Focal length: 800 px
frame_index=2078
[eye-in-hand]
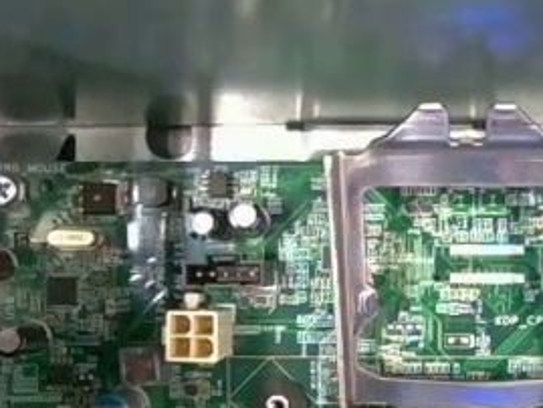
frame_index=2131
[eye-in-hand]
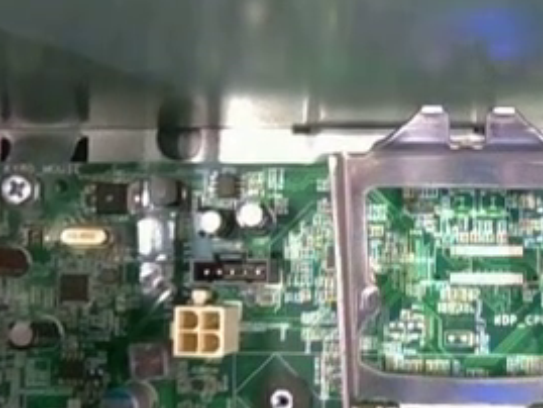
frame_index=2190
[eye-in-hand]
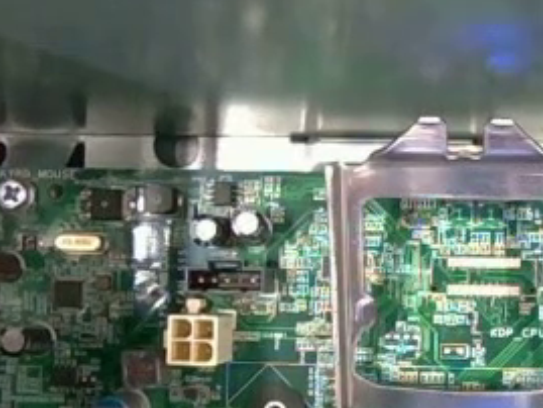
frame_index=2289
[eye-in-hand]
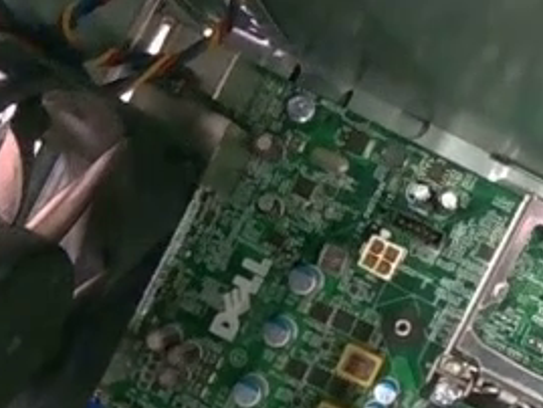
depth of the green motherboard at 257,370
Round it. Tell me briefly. Roughly 0.23m from the viewpoint.
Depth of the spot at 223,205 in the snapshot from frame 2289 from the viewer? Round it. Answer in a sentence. It's 0.24m away.
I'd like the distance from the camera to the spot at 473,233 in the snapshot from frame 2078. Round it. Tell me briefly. Approximately 0.16m.
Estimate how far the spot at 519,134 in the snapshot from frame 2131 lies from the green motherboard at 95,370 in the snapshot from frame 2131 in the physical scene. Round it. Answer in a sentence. The distance is about 0.10m.
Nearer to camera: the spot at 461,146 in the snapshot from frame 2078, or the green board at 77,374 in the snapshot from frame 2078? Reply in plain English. The spot at 461,146 in the snapshot from frame 2078, by the look of it.
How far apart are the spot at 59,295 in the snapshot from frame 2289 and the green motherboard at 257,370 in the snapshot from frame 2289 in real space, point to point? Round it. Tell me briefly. 0.09m or so.
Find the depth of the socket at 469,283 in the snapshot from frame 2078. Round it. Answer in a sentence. The socket at 469,283 in the snapshot from frame 2078 sits about 0.16m away.
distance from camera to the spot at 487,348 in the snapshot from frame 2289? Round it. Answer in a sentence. It's 0.21m away.
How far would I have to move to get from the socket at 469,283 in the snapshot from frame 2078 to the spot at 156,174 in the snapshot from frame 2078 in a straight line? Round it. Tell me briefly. Approximately 0.07m.
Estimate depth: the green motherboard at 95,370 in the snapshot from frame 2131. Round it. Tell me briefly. Around 0.17m.
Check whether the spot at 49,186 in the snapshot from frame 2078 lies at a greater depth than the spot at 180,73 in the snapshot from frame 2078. Yes.
